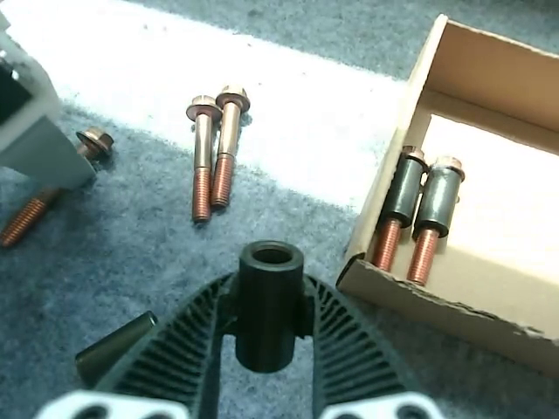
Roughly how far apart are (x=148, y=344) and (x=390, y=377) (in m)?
0.05

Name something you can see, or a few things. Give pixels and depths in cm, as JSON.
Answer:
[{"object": "black sleeve", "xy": [271, 326], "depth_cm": 11.2}]

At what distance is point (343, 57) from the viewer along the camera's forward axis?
0.27 meters

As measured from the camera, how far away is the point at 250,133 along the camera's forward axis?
0.764ft

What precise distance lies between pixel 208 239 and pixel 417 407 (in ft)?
0.48

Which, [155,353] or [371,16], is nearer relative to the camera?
[155,353]

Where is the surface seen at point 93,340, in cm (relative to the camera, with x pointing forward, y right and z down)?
(17.7, -8.7, 5.9)

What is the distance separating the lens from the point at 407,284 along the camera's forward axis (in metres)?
0.15

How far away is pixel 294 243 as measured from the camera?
0.20 meters

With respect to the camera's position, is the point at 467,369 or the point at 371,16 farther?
the point at 371,16

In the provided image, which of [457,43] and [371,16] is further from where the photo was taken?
[371,16]

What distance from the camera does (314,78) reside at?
257mm

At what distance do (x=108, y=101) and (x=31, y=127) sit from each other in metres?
0.10

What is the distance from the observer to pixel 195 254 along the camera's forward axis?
19.8 cm

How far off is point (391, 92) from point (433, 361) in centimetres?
16.4

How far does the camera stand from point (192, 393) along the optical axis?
0.08 meters

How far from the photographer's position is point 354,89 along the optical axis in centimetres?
25.5

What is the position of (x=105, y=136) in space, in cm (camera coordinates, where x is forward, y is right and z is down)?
(21.2, -9.8, -3.9)
